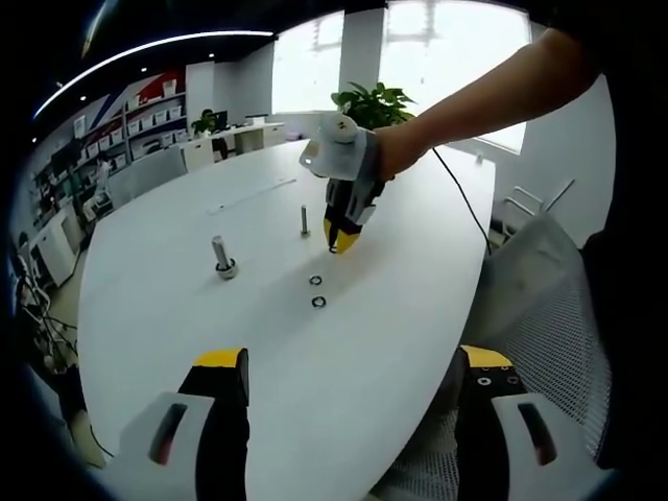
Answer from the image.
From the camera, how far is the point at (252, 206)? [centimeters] 51
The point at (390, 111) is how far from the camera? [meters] 0.79
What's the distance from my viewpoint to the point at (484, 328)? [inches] 10
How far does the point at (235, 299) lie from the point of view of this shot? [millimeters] 278
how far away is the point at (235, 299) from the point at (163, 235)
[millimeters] 327
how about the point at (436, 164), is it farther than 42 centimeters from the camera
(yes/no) Yes
